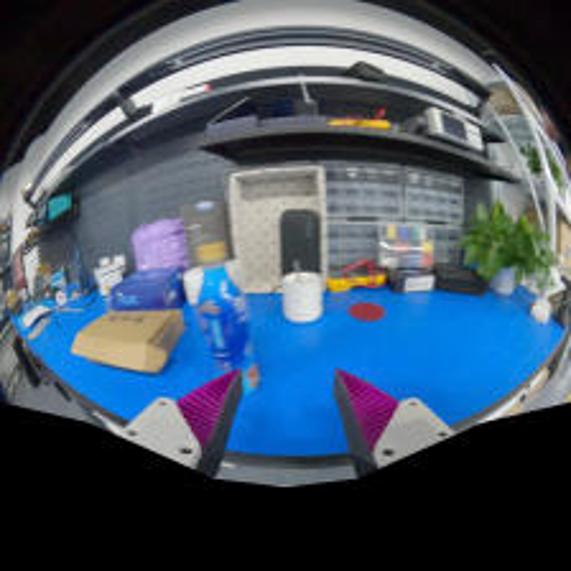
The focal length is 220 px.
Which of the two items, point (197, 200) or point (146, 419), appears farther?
point (197, 200)

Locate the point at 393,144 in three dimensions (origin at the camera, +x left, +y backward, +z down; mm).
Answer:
(-315, -501, -414)

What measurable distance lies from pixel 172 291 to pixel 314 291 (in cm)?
38.4

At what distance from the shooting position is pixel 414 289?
58.2cm

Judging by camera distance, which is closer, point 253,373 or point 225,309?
point 225,309

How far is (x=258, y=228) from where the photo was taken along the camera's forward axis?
66.2cm

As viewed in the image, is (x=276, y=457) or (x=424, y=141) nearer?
(x=276, y=457)

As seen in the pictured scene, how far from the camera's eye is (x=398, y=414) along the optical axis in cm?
8.0

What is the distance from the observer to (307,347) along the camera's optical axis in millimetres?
410

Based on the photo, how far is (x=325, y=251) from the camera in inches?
23.42

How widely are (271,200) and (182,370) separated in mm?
513

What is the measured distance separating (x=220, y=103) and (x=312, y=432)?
926 millimetres

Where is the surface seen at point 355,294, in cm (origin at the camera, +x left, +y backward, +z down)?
(-19.2, -60.3, 2.8)

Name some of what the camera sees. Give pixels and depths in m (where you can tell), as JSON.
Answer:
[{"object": "shelf", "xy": [332, 128], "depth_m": 0.435}, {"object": "flat cardboard box", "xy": [126, 337], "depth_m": 0.322}, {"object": "leafy green plant", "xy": [503, 243]}, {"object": "purple container", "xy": [161, 245], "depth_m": 0.635}]

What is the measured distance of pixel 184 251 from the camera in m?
0.653

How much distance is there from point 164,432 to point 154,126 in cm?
97.6

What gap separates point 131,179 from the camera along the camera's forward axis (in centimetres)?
78.3

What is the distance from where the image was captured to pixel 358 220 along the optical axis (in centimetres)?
65.4
